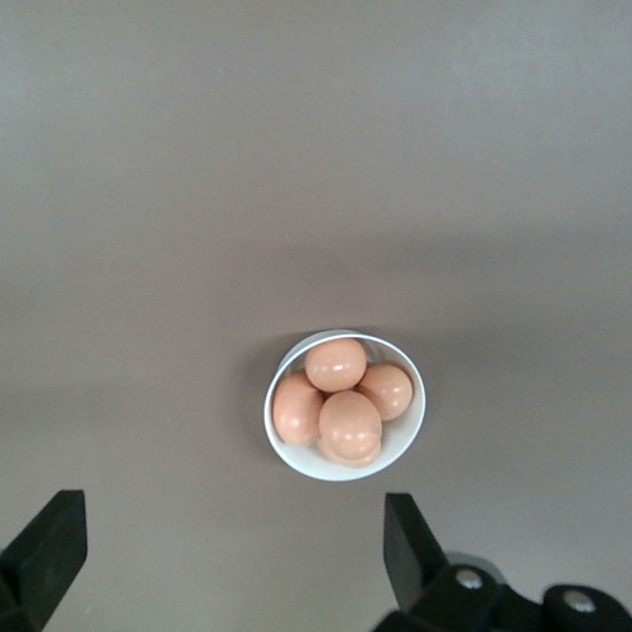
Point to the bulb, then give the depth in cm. not found
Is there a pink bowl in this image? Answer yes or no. no
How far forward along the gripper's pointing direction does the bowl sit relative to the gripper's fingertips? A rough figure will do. about 21 centimeters
